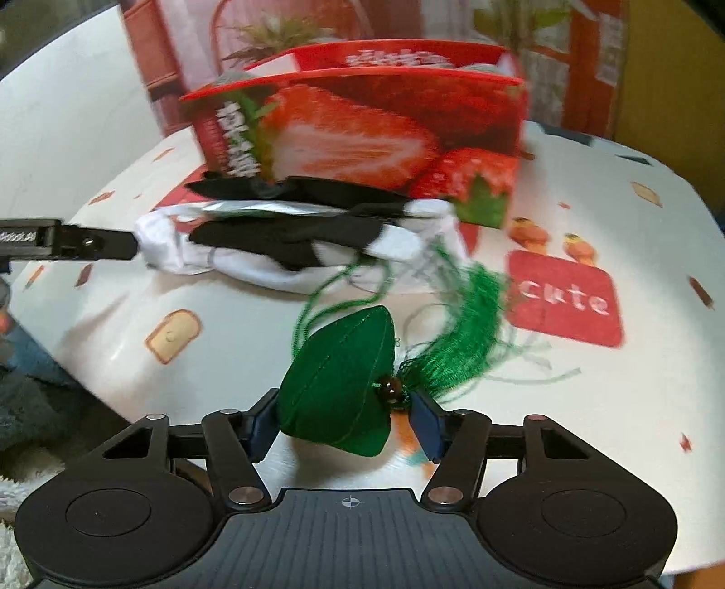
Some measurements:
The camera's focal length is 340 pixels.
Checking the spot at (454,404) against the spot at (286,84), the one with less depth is the spot at (454,404).
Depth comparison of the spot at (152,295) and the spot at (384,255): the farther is the spot at (152,295).
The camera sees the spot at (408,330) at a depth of 209 mm.
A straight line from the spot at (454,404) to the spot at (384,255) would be 89 mm long.
